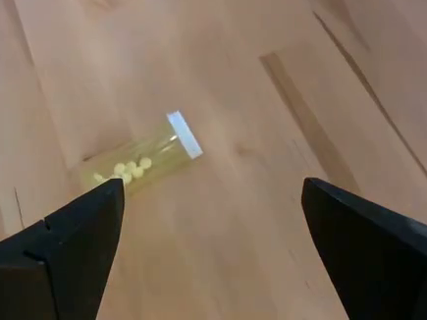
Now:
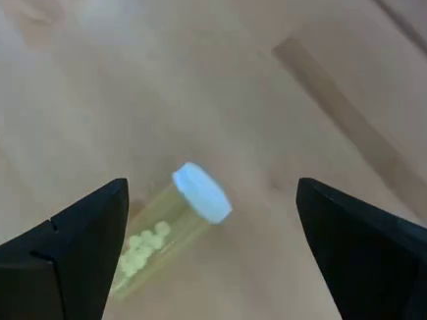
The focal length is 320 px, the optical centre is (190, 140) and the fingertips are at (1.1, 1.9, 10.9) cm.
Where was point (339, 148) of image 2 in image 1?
[292, 134]
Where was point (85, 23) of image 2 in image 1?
[133, 14]
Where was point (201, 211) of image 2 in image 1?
[183, 143]
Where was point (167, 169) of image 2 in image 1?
[161, 116]
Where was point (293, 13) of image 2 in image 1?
[278, 37]
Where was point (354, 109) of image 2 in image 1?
[308, 109]
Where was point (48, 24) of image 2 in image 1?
[106, 8]
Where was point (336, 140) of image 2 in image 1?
[291, 128]
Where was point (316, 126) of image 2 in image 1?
[279, 115]
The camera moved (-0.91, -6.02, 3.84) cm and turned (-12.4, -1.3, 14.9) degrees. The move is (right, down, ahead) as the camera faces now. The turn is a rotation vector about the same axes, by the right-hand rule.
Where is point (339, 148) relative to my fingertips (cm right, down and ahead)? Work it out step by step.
Same point in image 1: (292, 134)
Lens distortion: small
With the camera's turn undone = (292, 134) rotated by (12.4, 1.3, -14.9) degrees = (290, 35)
Shift in y = 35 - 148 = -113 px
Pixels from centre = 35 - 140 = -105 px
Depth = (focal length * move down - pixels from centre * move ahead) / shift = (320 * (-6.02) - (-105) * 3.84) / (-113) = (-1926.4 - (-403.2)) / (-113) = -1523.2 / (-113) = 13.5 cm
Right of the camera = (x - centre x) * depth / focal length = (339 - 190) * 13.5 / 320 = 6.3 cm
Down from the camera = (y - centre y) * depth / focal length = (148 - 140) * 13.5 / 320 = 0.3 cm
Offset = (right, down, depth) - fingertips = (6.3, 0.3, 13.5) - (1.1, 1.9, 10.9) = (5.2, -1.6, 2.6) cm
Between the fingers? no
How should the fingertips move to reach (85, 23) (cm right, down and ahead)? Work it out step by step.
Same point in image 1: (133, 14)
Lens distortion: small
With the camera's turn undone = (133, 14) rotated by (12.4, 1.3, -14.9) degrees = (91, -52)
Shift in y = -52 - 23 = -75 px
Pixels from centre = -52 - 140 = -192 px
Depth = (focal length * move down - pixels from centre * move ahead) / shift = (320 * (-6.02) - (-192) * 3.84) / (-75) = (-1926.4 - (-737.28)) / (-75) = -1189.12 / (-75) = 15.9 cm
Right of the camera = (x - centre x) * depth / focal length = (85 - 190) * 15.9 / 320 = -5.2 cm
Down from the camera = (y - centre y) * depth / focal length = (23 - 140) * 15.9 / 320 = -5.8 cm
Offset = (right, down, depth) - fingertips = (-5.2, -5.8, 15.9) - (1.1, 1.9, 10.9) = (-6.3, -7.7, 5.0) cm
Between the fingers? no
